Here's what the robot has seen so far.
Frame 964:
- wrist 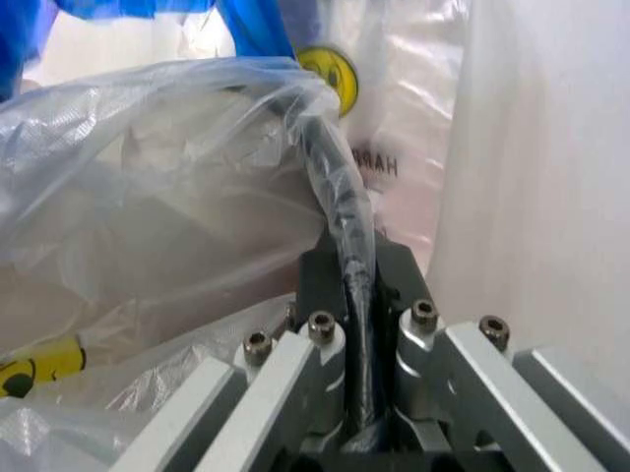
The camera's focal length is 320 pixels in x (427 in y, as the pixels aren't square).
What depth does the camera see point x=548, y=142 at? about 0.309 metres
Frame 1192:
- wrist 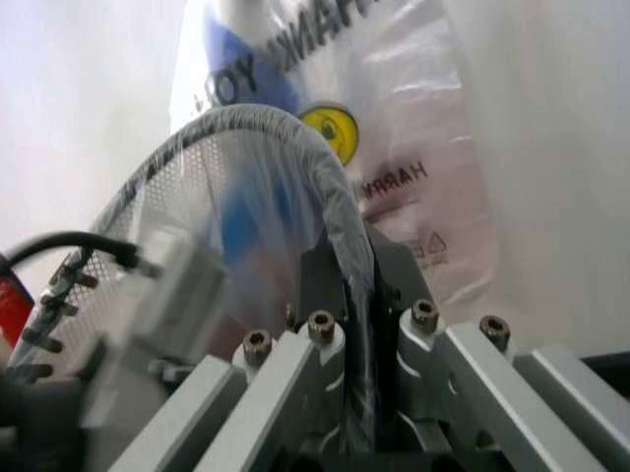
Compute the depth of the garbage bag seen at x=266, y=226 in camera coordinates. about 0.159 metres
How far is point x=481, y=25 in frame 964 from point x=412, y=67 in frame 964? about 0.075 metres
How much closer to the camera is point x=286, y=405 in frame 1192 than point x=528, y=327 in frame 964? 0.304 metres
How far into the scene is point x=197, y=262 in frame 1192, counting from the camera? about 0.171 metres
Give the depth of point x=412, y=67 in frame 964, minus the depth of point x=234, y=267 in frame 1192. 0.128 metres
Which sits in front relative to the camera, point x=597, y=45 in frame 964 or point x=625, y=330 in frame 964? point x=597, y=45 in frame 964
